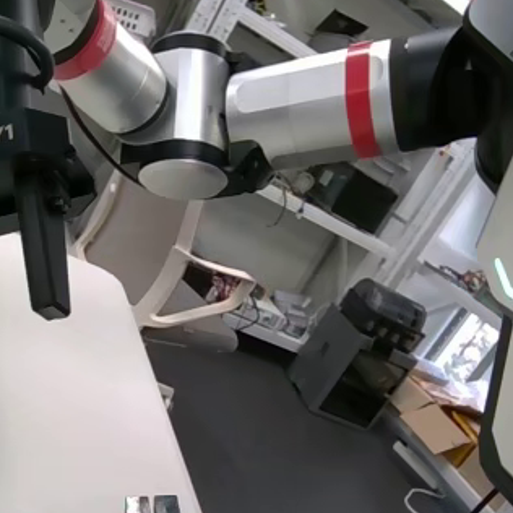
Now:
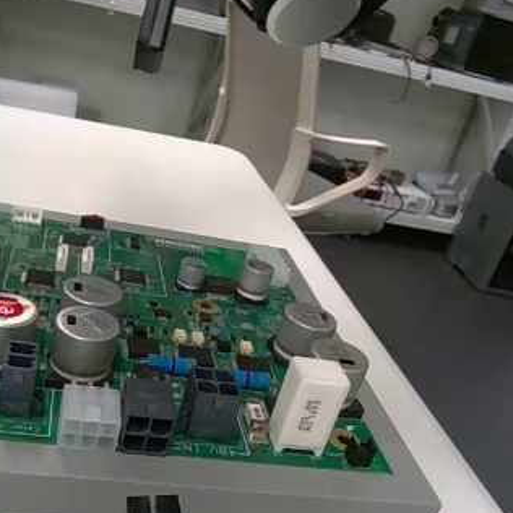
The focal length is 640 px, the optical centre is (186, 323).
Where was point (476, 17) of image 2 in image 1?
[349, 169]
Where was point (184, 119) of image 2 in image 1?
hidden
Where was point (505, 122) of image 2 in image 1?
[357, 263]
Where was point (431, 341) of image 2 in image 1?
[260, 456]
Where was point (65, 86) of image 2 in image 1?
out of view
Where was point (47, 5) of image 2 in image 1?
out of view
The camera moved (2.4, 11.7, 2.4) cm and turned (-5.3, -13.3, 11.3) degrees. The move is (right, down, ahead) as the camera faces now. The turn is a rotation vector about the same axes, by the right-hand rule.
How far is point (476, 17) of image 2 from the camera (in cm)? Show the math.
In image 1: (349, 169)
Lens distortion: too large to triangulate
Depth by eye ≈ 294.5 cm
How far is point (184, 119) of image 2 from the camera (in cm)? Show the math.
In image 1: hidden, so can't triangulate
Depth by eye ≈ 318.7 cm
